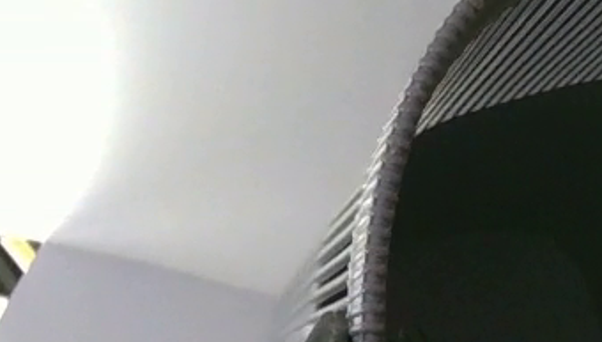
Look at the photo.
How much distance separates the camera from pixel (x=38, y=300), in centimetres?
Pixel (x=38, y=300) sits about 107.5 cm away.

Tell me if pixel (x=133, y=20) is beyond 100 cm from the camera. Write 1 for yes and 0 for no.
0

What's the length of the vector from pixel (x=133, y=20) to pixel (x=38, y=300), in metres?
About 0.547 m, straight-line.

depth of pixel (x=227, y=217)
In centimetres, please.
Maybe 89.1 cm.

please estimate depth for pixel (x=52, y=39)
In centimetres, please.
Maybe 72.7 cm.

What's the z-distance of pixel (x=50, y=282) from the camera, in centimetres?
Estimated at 109.0 cm.

